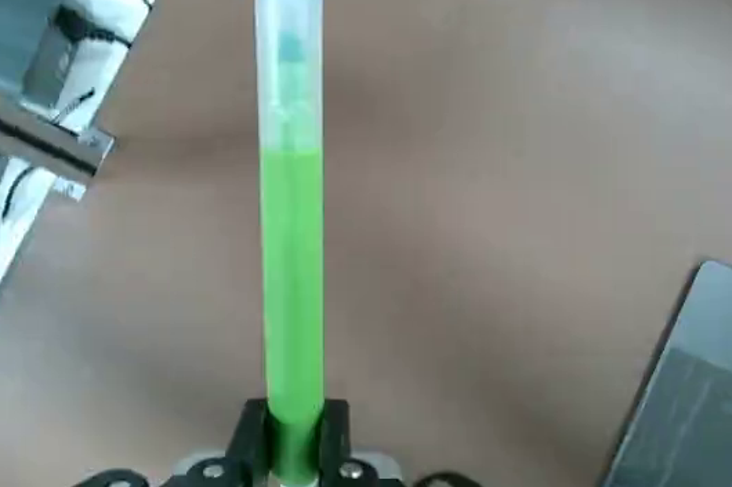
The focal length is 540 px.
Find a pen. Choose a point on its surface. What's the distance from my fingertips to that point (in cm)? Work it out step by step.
Where the fingertips would meet: at (298, 428), depth ~ 15.6 cm
Pen: at (293, 221), depth ~ 12.6 cm
Forward = object depth - fingertip depth = 12.6 - 15.6 = -3.0 cm
Right of the fingertips ~ 0.0 cm
Down from the fingertips ~ -5.8 cm
Straight-line distance = sqrt(forward**2 + right**2 + down**2) = sqrt((-3.0)**2 + 0.0**2 + (-5.8)**2) = 6.5 cm
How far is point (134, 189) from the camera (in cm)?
55.9
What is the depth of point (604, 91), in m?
0.50
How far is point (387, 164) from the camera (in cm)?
52.4
